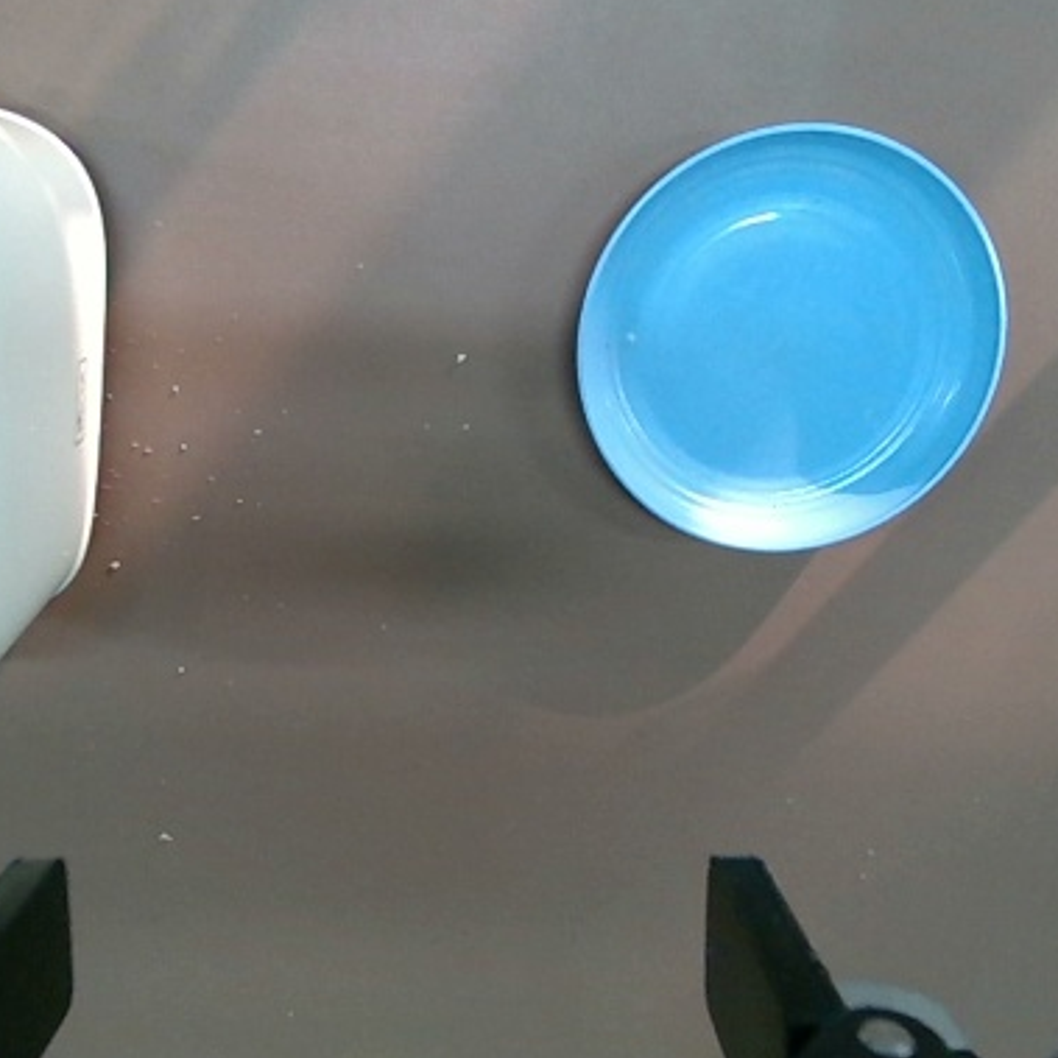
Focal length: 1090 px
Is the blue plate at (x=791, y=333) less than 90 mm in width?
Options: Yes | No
No
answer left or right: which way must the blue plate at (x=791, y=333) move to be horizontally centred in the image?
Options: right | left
left
